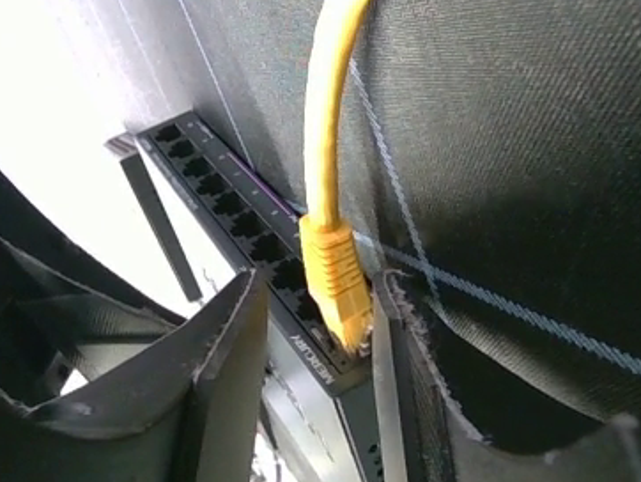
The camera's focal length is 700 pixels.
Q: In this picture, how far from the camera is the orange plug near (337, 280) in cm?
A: roughly 15 centimetres
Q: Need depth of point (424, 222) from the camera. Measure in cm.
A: roughly 13 centimetres
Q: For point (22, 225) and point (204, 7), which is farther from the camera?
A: point (22, 225)
